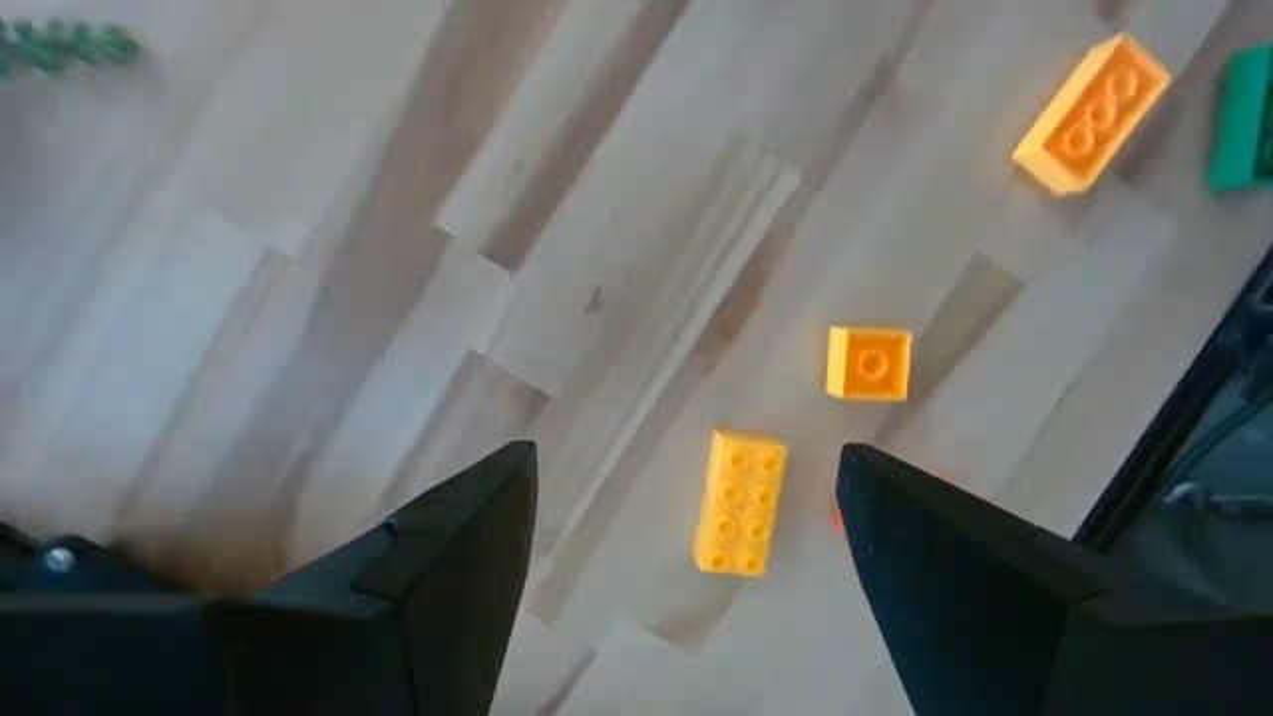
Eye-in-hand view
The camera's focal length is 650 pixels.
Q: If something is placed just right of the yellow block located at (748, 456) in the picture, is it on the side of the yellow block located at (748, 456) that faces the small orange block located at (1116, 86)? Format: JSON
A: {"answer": "yes"}
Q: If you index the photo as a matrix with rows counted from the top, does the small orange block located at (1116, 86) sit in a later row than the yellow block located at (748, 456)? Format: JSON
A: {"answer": "no"}
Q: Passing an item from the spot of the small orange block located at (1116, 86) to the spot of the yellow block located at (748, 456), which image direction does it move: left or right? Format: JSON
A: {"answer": "left"}
